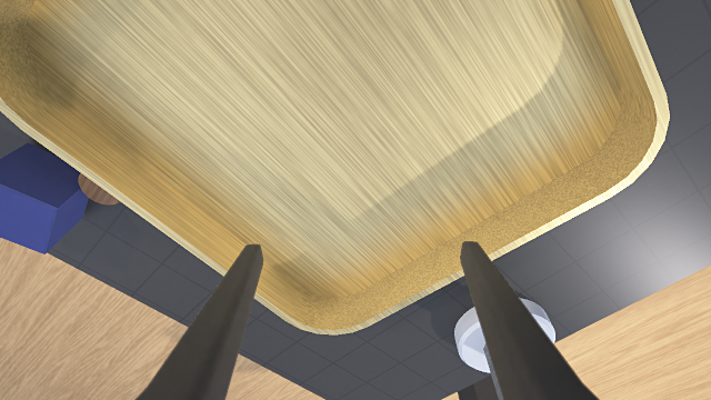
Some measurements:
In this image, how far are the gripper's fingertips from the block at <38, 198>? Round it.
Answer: about 24 cm
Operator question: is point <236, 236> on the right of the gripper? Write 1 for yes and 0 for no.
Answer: 0
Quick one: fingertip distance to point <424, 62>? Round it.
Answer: about 16 cm
